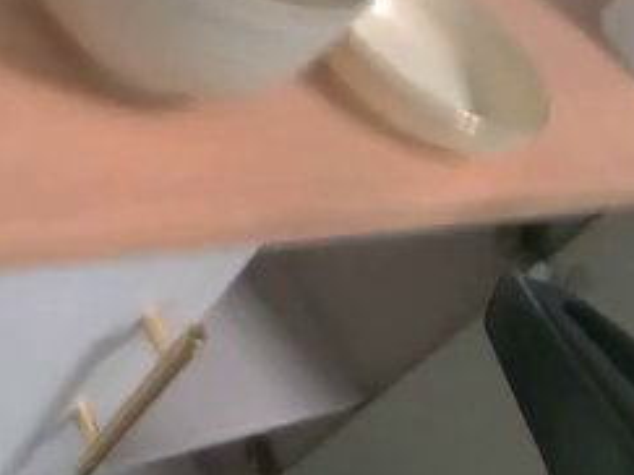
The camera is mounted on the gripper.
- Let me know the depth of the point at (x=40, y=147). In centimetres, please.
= 29.5
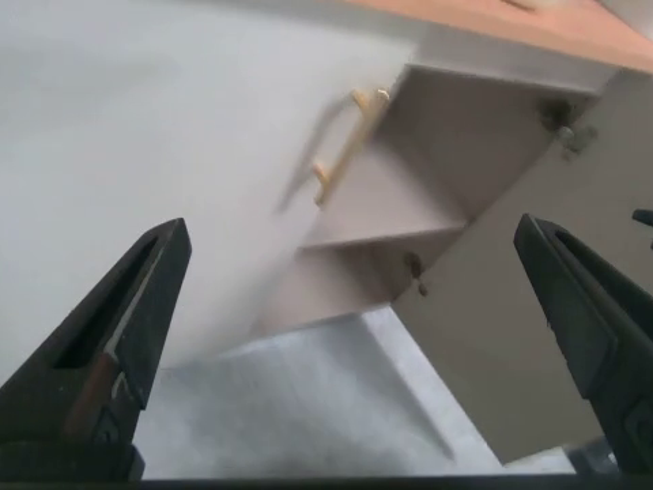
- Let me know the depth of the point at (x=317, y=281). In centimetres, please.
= 96.6
